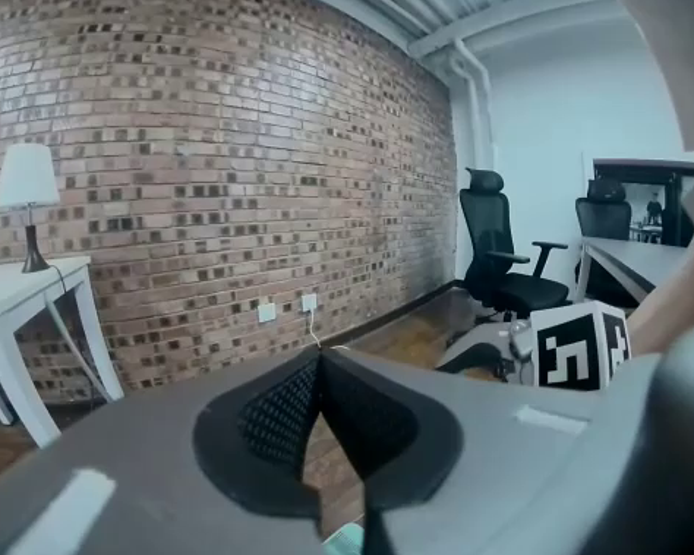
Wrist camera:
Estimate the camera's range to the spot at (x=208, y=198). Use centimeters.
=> About 77.5 centimeters from the camera.
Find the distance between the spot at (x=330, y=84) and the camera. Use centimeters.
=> Roughly 100.1 centimeters.
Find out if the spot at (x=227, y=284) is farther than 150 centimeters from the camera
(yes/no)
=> No.
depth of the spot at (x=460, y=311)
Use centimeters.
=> The spot at (x=460, y=311) sits about 196.1 centimeters away.
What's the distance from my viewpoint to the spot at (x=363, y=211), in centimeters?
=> Looks like 138.4 centimeters.
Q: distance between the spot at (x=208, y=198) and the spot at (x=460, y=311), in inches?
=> They're about 82.8 inches apart.
